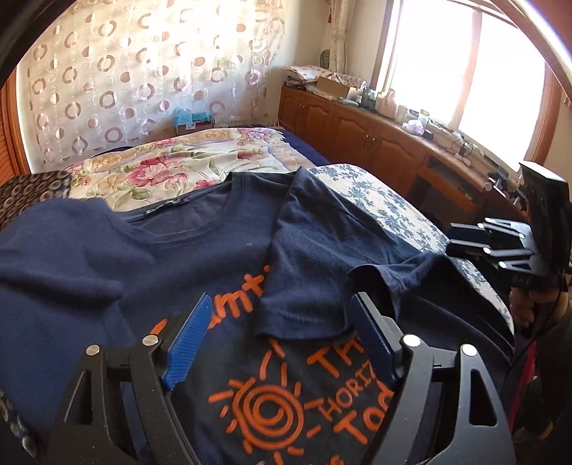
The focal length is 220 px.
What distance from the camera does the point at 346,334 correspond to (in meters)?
0.17

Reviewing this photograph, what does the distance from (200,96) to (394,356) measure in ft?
6.56

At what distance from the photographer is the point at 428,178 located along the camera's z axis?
101.6 cm

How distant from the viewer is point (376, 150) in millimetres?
1259

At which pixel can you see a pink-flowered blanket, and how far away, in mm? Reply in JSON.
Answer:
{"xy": [161, 172], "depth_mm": 818}

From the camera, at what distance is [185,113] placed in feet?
4.80

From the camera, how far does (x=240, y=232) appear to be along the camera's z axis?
0.751 feet

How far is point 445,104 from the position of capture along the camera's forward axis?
3.397ft

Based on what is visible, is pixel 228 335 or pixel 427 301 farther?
pixel 427 301

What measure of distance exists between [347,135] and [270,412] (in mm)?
1621

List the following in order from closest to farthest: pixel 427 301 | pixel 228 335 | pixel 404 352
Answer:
pixel 404 352 < pixel 228 335 < pixel 427 301

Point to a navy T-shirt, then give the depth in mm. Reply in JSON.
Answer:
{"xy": [200, 250], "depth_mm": 202}

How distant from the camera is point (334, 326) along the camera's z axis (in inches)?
6.80

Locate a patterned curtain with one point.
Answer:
(143,72)

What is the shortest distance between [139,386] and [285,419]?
0.370 feet

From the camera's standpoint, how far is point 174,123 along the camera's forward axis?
1.45 m

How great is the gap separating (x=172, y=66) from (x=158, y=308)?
1865 mm

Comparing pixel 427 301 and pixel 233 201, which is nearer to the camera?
pixel 427 301

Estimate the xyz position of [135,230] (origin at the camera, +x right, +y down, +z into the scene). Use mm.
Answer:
(-160, -11, 206)

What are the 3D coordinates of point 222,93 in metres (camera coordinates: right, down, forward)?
(-0.495, -1.246, 1.534)
